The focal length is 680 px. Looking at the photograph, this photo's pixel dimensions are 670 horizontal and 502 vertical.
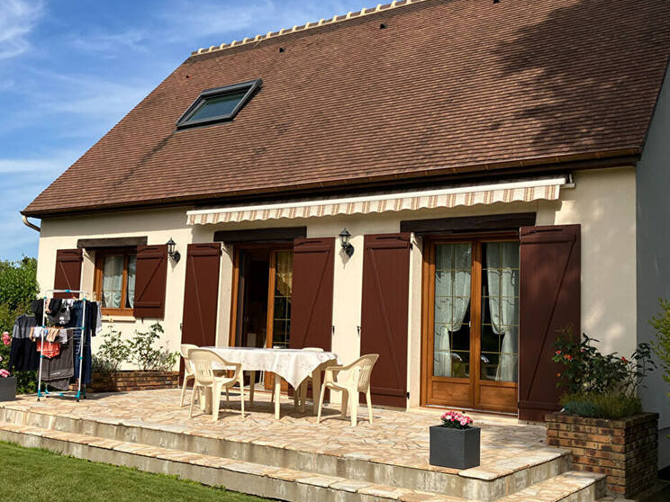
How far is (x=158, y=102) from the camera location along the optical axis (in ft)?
58.9

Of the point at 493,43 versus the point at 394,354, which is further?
the point at 493,43

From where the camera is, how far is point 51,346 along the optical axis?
10.4m

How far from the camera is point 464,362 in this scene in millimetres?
10490

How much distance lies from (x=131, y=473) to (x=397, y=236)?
17.8 feet

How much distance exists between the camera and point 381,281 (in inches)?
428

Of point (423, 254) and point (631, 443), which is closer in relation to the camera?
point (631, 443)

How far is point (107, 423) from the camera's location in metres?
8.37

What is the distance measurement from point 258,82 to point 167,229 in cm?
469

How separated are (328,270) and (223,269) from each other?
2.43 m

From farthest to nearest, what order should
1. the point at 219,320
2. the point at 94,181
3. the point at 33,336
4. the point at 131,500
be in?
the point at 94,181
the point at 219,320
the point at 33,336
the point at 131,500

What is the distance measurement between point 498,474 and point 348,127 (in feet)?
26.9

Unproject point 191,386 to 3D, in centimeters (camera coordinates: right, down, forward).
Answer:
(-275, 259, 1292)

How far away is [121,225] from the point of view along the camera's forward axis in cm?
1443

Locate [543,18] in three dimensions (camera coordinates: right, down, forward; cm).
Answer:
(392, -439, 1305)

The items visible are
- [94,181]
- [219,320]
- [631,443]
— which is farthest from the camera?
[94,181]

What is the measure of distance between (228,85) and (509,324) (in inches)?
391

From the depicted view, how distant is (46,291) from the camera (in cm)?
1545

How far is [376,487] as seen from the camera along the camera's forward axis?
6.23 m

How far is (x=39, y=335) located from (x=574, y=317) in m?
7.80

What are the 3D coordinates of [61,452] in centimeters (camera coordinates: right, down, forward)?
(-339, 251, 830)

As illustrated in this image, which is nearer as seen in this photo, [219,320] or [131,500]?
[131,500]

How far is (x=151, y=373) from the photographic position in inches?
499
